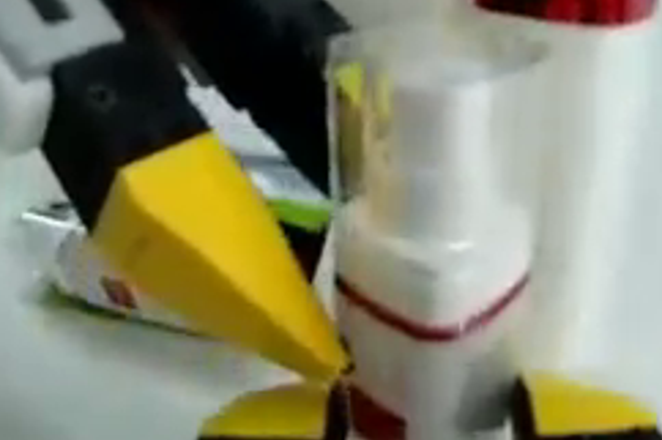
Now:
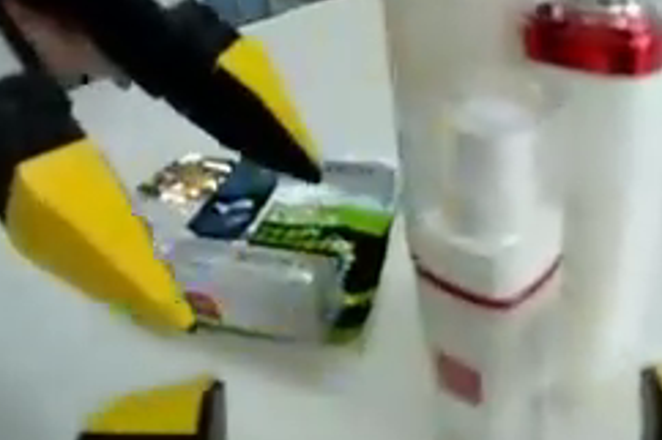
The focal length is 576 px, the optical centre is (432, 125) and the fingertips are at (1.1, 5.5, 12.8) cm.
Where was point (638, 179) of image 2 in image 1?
[601, 147]
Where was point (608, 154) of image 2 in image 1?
[569, 114]
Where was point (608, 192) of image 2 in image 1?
[570, 164]
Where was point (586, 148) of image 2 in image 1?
[546, 110]
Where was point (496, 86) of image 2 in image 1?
[446, 38]
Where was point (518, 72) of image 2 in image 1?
[471, 24]
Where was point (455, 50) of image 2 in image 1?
[403, 4]
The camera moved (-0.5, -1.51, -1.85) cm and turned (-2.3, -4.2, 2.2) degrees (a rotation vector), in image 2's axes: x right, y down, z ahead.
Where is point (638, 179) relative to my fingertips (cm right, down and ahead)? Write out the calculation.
Same point in image 1: (601, 147)
Lens distortion: small
Without the rotation = (601, 147) rotated by (2.3, 4.2, -2.2) degrees = (648, 117)
Shift in y = 117 − 179 = -62 px
Pixels from centre = 117 − 125 = -8 px
Depth = (focal length × move down − pixels from centre × move ahead) ÷ shift = (576 × (-1.51) − (-8) × (-1.85)) ÷ (-62) = (-869.76 − 14.8) ÷ (-62) = -884.56 ÷ (-62) = 14.3 cm
Right of the camera ≈ 5.4 cm
Down from the camera ≈ 1.4 cm
From the fingertips = (right, down, depth) − fingertips = (5.4, 1.4, 14.3) − (1.1, 5.5, 12.8) = (4.3, -4.1, 1.5) cm
Between the fingers? no
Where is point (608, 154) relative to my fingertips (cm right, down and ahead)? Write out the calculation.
Same point in image 1: (569, 114)
Lens distortion: small
Without the rotation = (569, 114) rotated by (2.3, 4.2, -2.2) degrees = (614, 84)
Shift in y = 84 − 154 = -70 px
Pixels from centre = 84 − 125 = -41 px
Depth = (focal length × move down − pixels from centre × move ahead) ÷ shift = (576 × (-1.51) − (-41) × (-1.85)) ÷ (-70) = (-869.76 − 75.85) ÷ (-70) = -945.61 ÷ (-70) = 13.5 cm
Right of the camera ≈ 4.3 cm
Down from the camera ≈ 0.7 cm
From the fingertips = (right, down, depth) − fingertips = (4.3, 0.7, 13.5) − (1.1, 5.5, 12.8) = (3.2, -4.8, 0.7) cm
Between the fingers? no
